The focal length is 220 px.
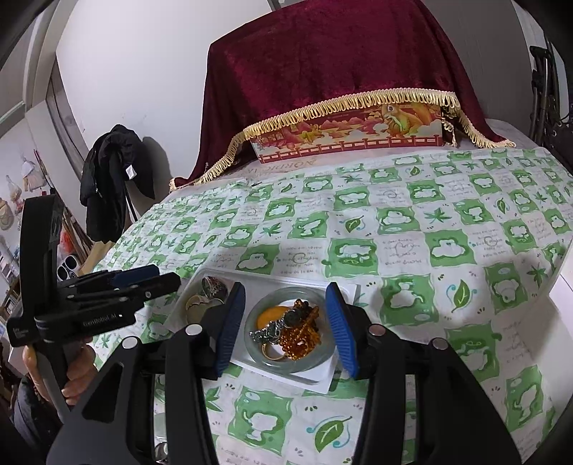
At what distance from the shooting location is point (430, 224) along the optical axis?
0.600 feet

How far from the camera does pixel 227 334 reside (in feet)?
0.280

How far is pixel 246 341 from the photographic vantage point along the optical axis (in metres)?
0.154

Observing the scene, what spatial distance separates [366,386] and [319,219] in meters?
0.172

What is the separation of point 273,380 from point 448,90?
1.393 ft

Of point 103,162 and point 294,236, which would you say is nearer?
point 294,236

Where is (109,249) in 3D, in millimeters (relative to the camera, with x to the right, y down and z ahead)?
(-1054, 91, 1015)

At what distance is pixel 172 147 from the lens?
0.846 m

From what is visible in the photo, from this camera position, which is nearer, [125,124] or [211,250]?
[211,250]

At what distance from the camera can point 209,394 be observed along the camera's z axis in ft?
0.430

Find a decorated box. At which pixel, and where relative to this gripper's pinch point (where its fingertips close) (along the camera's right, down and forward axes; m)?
(358,140), offset (0.138, -0.213, 0.241)

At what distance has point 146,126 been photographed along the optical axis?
804 millimetres

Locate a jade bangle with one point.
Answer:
[294,367]

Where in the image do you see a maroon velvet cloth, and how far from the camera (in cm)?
[340, 54], 26.6 cm

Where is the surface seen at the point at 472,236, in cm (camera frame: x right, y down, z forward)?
(17.6, 0.2, 15.0)

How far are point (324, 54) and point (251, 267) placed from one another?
35.4 cm

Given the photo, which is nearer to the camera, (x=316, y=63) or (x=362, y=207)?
(x=362, y=207)

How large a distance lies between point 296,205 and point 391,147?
0.760 ft

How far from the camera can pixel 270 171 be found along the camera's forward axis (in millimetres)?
434

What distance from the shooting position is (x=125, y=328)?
0.670 feet

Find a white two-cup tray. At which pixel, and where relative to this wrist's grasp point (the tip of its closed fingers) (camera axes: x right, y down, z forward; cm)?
(279,279), offset (-0.5, 0.4, 6.5)

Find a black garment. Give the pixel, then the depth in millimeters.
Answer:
(111,186), 761 millimeters
